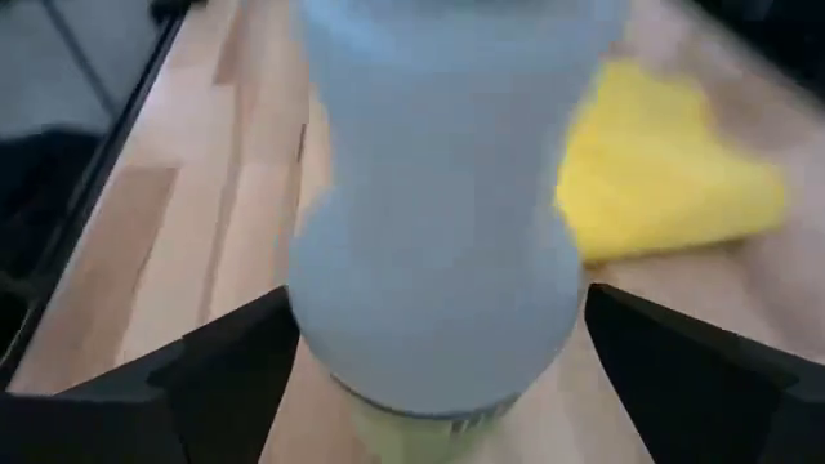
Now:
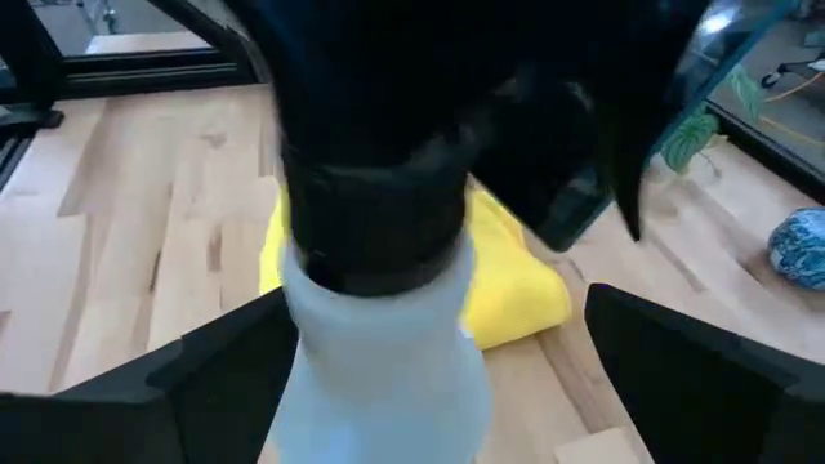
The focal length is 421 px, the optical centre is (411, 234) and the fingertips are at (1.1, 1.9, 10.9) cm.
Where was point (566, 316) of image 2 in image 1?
[775, 223]
